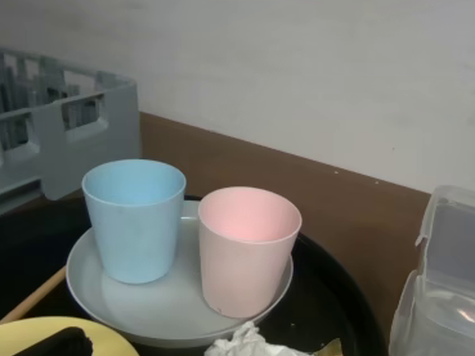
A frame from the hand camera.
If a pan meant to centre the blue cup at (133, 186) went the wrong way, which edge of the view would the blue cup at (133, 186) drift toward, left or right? left
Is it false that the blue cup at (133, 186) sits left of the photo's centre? no
